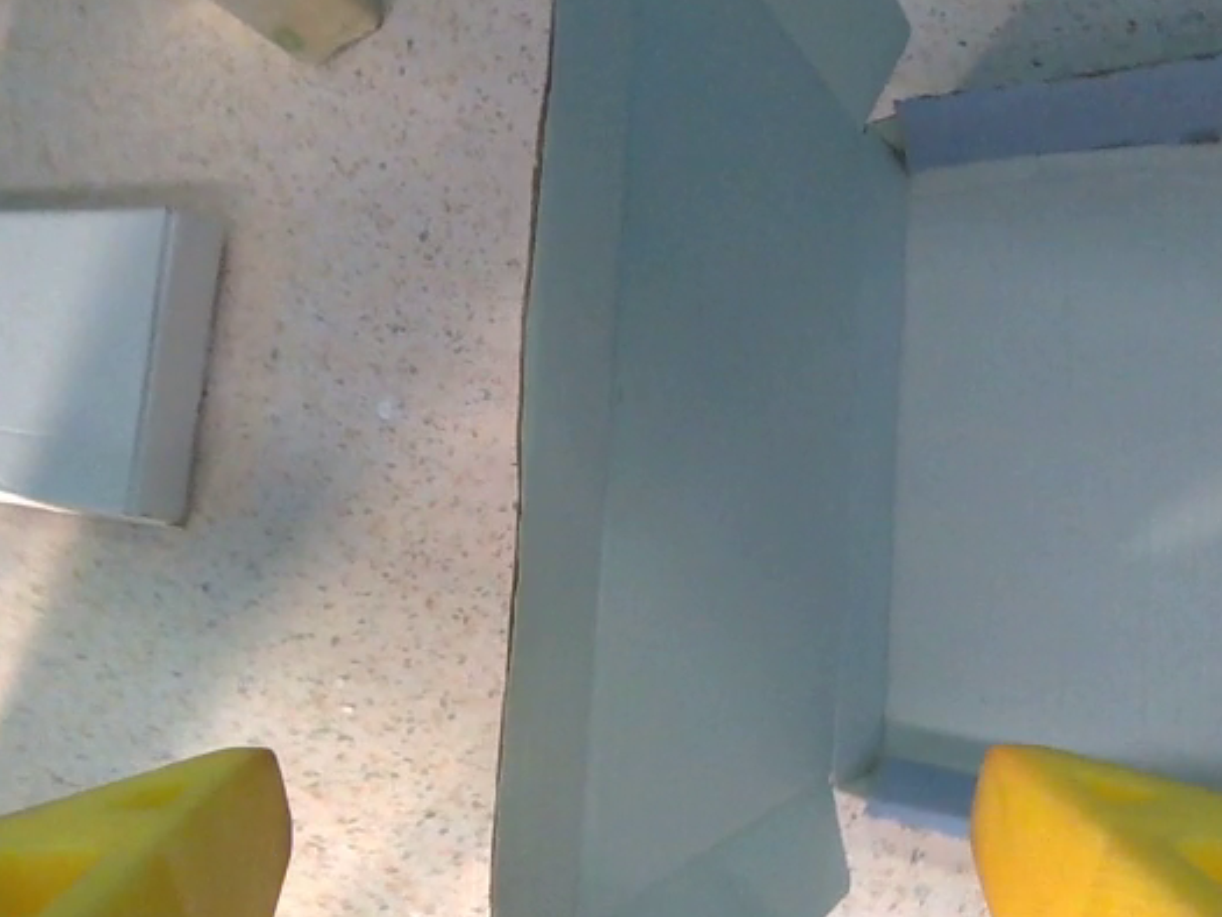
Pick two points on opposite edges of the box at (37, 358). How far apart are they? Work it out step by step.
Real size ≈ 13.0 cm
Edge pixels: (19, 501), (57, 213)
Apparent size = √((57 - 19)² + (501 - 213)²) = 290 px
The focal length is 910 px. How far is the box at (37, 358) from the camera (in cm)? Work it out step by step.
Distance = focal length · real size / apparent size = 910 · 13.0 / 290 = 40.8 cm
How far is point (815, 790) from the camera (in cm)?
24.5
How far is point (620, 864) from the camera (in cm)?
15.7
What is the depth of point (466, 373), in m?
0.352
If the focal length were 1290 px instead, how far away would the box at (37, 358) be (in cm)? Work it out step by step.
Distance = focal length · real size / apparent size = 1290 · 13.0 / 290 = 57.8 cm
